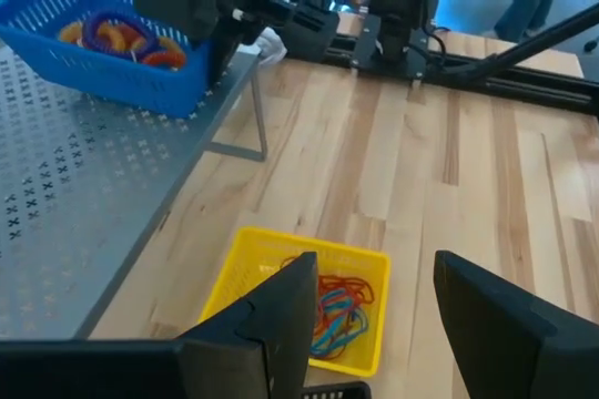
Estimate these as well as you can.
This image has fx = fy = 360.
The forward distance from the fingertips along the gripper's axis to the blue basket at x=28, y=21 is 20.5 cm.
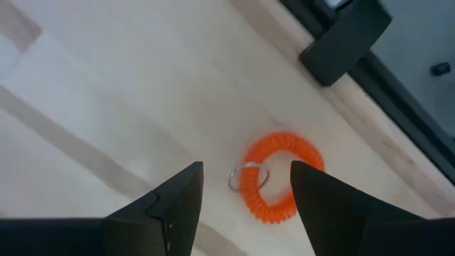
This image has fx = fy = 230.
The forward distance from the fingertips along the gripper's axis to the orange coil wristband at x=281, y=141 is 3.2 cm.
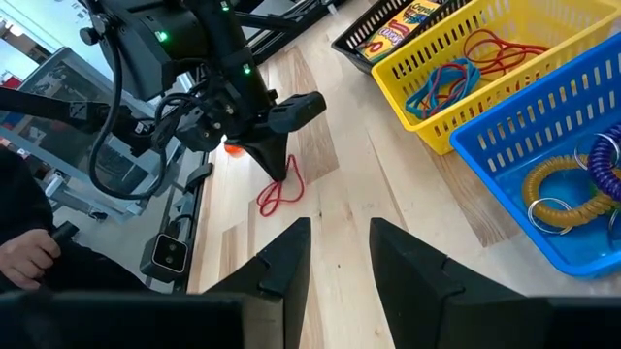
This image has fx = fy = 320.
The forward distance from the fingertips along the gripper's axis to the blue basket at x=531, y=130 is 12.3 cm.
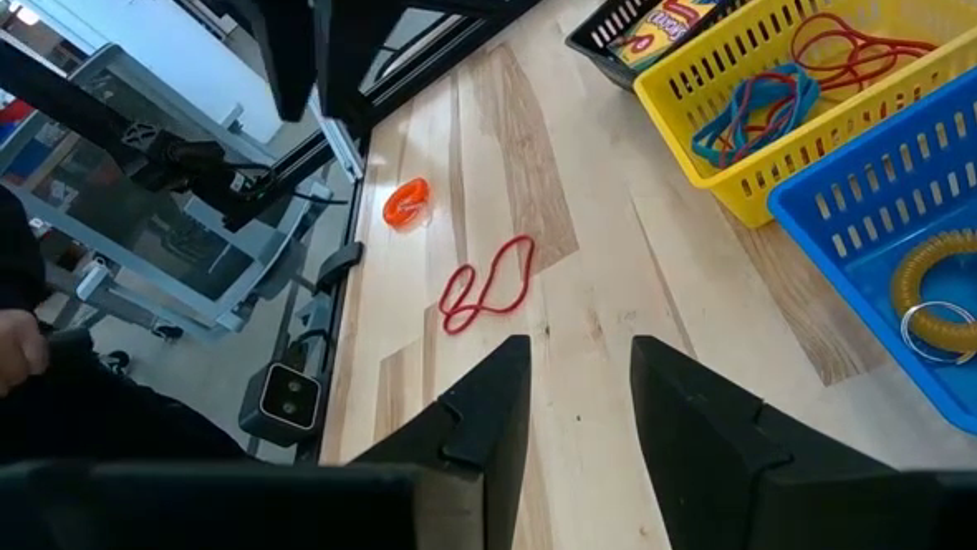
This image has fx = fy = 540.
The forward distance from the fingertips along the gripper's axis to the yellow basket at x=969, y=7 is 17.6 cm.
